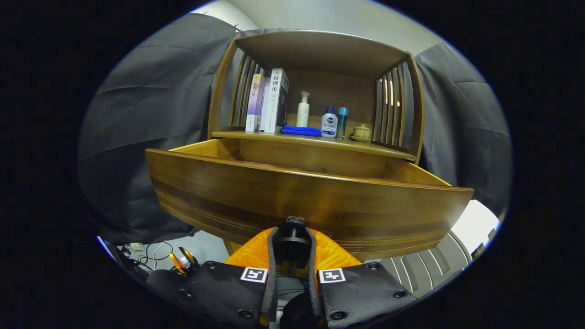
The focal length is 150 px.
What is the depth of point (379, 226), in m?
0.132
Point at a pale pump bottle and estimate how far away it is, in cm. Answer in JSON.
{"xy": [303, 105], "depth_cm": 39.8}
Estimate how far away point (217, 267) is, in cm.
6.2
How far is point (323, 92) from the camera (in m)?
0.466
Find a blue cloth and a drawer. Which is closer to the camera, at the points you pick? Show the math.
Blue cloth: pixel (297, 130), depth ~ 37.4 cm
Drawer: pixel (234, 183), depth ~ 13.5 cm
Compare the depths: 13.5 < 37.4
Answer: drawer
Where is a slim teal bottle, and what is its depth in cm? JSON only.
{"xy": [342, 130], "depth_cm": 41.1}
